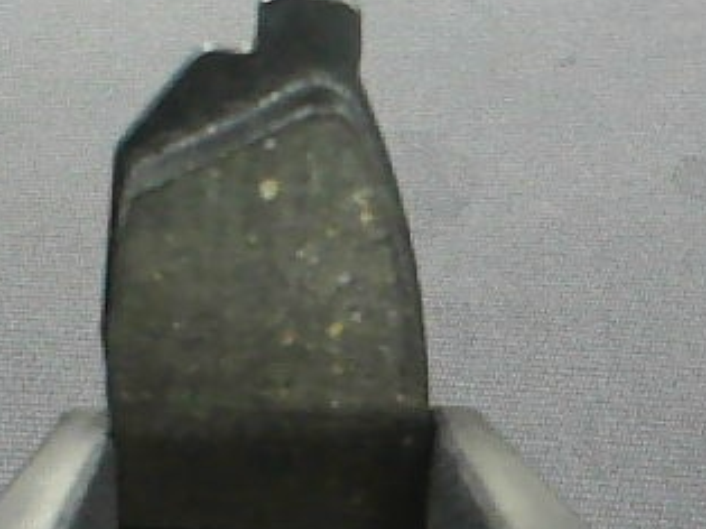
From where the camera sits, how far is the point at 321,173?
0.394 feet

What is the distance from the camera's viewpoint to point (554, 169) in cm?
42.8

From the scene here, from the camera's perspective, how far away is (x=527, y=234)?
0.405 meters

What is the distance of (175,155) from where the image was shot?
0.119m

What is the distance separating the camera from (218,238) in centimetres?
11.8

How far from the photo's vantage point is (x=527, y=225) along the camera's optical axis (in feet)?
1.338

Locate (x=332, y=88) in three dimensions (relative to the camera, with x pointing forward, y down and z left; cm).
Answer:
(12.2, -2.0, 0.2)

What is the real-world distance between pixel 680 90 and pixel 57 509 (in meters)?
0.405

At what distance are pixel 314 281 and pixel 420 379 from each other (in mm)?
15

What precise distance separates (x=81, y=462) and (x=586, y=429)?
0.261 metres

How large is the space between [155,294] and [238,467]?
2.0 cm

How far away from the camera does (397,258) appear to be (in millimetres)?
120

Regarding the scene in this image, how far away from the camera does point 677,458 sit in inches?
13.47

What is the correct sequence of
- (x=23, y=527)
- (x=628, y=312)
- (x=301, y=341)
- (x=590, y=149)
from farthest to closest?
(x=590, y=149) → (x=628, y=312) → (x=301, y=341) → (x=23, y=527)

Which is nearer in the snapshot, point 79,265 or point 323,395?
point 323,395

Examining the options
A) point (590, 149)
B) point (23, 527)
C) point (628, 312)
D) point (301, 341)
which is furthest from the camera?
point (590, 149)

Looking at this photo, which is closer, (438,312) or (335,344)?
(335,344)

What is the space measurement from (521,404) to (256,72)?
0.248 m

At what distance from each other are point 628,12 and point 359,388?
0.417m

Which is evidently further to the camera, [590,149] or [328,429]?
[590,149]

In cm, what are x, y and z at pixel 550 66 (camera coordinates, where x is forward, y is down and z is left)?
(47.2, -8.4, -8.3)

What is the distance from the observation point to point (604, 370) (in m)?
0.364

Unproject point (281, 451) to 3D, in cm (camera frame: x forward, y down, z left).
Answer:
(11.8, 2.0, 0.8)
